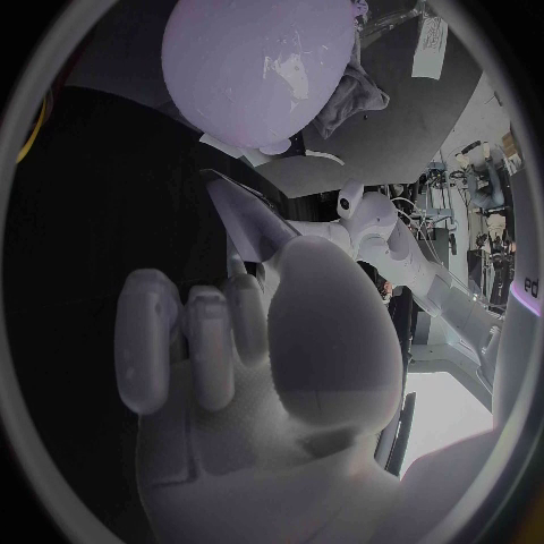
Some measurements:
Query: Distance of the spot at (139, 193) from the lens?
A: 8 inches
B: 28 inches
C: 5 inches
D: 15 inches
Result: D
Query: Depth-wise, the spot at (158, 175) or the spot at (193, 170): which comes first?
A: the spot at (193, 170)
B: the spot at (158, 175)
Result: B
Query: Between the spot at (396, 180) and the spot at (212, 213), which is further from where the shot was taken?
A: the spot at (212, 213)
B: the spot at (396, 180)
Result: A
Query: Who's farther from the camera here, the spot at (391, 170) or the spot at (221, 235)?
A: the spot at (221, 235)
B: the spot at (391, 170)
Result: A
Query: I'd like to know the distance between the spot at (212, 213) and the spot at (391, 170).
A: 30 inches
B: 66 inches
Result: A
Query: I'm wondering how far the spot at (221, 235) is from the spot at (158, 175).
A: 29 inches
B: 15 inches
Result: B
